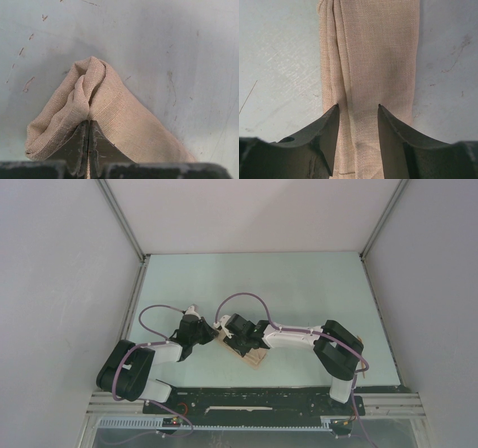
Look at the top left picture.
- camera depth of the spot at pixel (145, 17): 20 cm
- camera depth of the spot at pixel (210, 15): 28 cm
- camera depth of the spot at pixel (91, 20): 15 cm
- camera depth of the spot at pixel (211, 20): 28 cm
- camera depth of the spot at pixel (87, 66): 15 cm
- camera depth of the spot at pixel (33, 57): 13 cm
